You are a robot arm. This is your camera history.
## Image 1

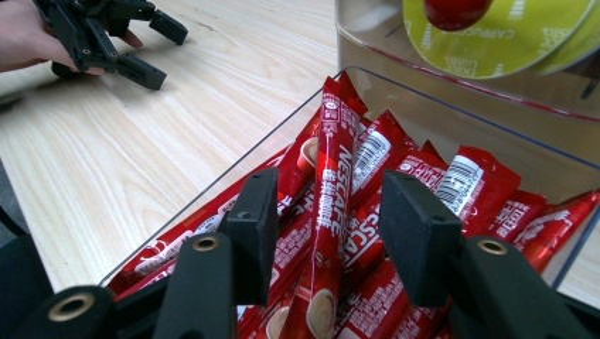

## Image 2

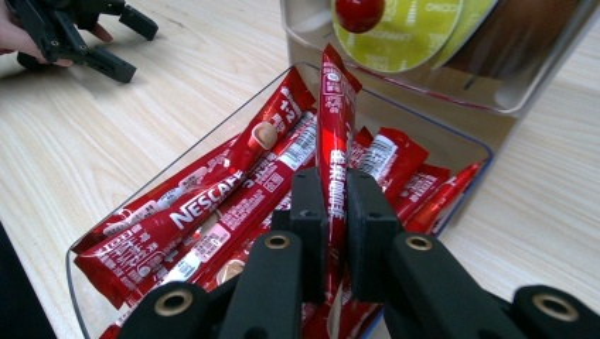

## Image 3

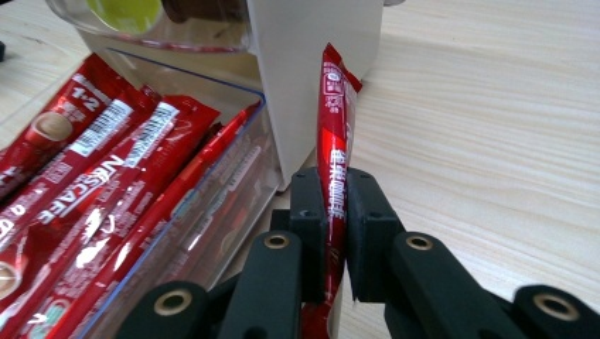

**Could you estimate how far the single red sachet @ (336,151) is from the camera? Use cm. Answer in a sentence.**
In camera coordinates, the single red sachet @ (336,151) has a depth of 9.4 centimeters.

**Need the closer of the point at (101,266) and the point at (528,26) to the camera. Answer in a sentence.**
Between the point at (101,266) and the point at (528,26), the lens is nearest to the point at (101,266).

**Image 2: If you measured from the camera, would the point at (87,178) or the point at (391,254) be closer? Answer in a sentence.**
Depth-wise, of the point at (87,178) and the point at (391,254), the nearer is the point at (391,254).

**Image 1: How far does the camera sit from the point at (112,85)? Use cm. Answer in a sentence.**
The estimated depth of the point at (112,85) from the camera is 33.8 centimeters.

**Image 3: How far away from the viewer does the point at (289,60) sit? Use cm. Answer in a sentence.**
The image puts the point at (289,60) at a depth of 13.3 centimeters.

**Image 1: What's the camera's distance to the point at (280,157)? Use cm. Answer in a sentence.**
The camera is separated from the point at (280,157) by 14.3 centimeters.

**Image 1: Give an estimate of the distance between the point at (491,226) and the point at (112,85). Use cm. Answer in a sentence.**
The distance separating the point at (491,226) and the point at (112,85) is roughly 37.5 centimeters.

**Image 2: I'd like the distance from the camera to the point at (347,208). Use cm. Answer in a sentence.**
The point at (347,208) lies at roughly 8.9 centimeters from the camera.

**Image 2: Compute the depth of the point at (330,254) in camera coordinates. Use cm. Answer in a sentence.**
In camera coordinates, the point at (330,254) has a depth of 8.2 centimeters.

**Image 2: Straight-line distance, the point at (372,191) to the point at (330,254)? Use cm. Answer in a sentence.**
The straight-line distance between the point at (372,191) and the point at (330,254) is 2.1 centimeters.

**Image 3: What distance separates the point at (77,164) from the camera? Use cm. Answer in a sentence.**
Looking through the camera, the point at (77,164) is about 14.0 centimeters away.

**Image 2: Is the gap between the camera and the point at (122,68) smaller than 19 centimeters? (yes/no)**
No.

